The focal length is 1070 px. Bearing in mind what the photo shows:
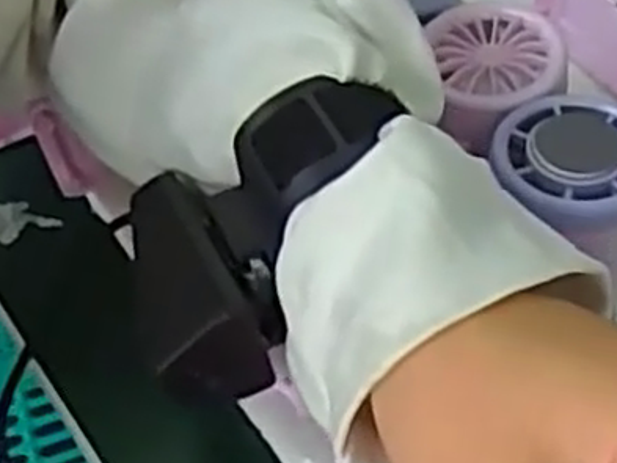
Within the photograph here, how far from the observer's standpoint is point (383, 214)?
0.247m

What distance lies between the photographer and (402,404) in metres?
0.239

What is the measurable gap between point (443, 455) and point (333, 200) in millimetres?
66

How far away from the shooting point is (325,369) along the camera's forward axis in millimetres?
259

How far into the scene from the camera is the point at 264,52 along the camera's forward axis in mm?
298

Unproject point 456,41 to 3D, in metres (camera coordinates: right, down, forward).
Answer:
(0.052, -0.066, 0.370)

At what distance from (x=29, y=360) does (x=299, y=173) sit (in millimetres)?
150

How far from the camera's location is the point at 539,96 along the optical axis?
1.155 feet

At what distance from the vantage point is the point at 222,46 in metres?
0.306

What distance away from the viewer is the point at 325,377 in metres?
0.260

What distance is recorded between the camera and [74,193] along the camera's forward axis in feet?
1.372

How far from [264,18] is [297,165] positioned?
51mm

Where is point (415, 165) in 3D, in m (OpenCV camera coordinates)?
(0.026, -0.016, 0.253)

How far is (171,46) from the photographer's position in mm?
314

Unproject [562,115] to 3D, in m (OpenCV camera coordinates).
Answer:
(0.084, -0.038, 0.344)
